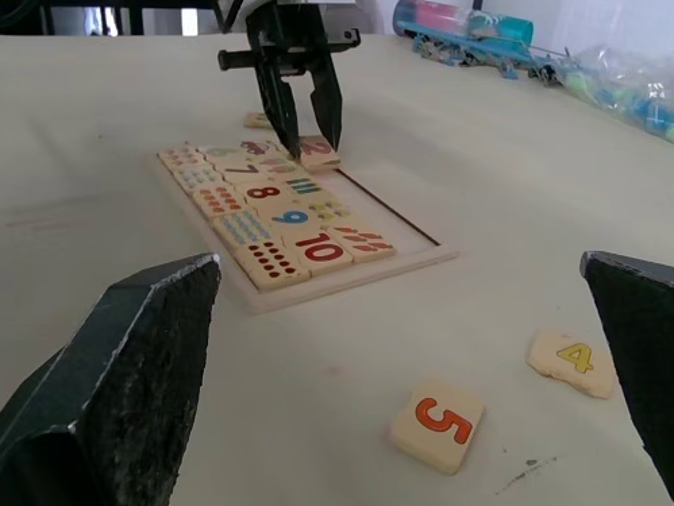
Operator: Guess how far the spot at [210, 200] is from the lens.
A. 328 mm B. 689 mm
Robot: A
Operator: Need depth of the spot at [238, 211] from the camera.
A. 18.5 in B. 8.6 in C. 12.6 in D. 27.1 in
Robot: C
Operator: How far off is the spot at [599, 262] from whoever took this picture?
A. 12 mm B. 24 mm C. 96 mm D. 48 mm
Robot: C
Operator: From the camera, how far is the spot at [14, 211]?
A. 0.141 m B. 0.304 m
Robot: B
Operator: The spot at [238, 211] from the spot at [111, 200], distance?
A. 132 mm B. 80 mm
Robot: B
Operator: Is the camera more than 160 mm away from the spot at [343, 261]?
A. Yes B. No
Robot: A
